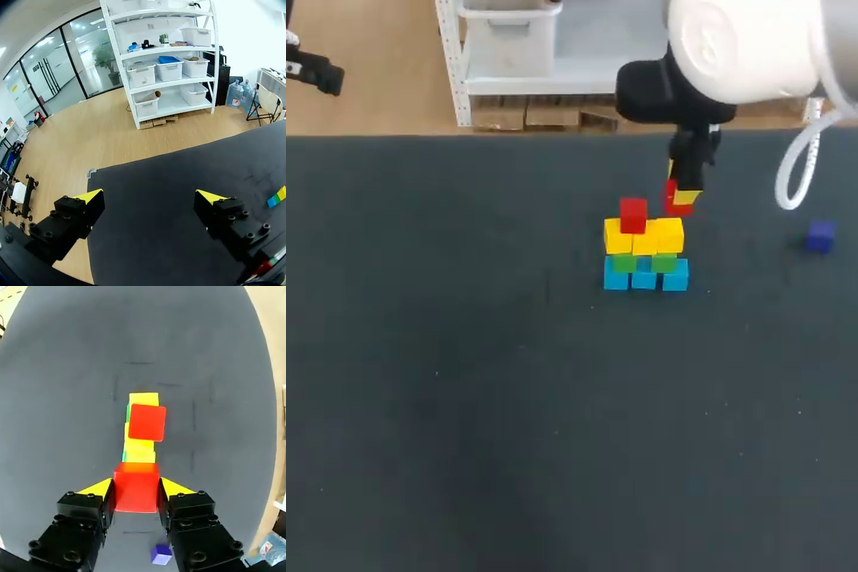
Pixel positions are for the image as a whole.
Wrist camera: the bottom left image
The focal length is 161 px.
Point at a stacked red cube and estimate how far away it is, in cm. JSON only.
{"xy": [147, 421], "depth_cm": 13.2}
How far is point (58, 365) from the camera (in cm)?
25.1
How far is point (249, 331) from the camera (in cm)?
26.8
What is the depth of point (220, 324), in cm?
26.6
